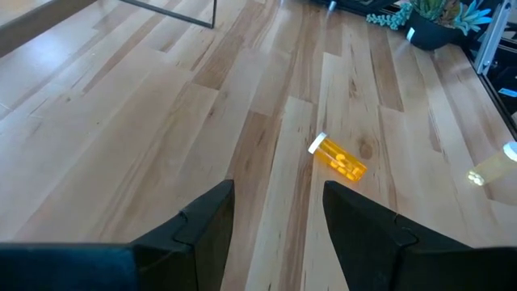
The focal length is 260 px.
If a divider is placed between the yellowish pill bottle at (324, 148) and the yellowish medicine bottle at (499, 164), on which side of it in the image does the yellowish medicine bottle at (499, 164) end up, right or left? Answer: right
If the yellowish medicine bottle at (499, 164) tows the yellowish pill bottle at (324, 148) behind it, which way is the pair heading in the image, left or right? Answer: right
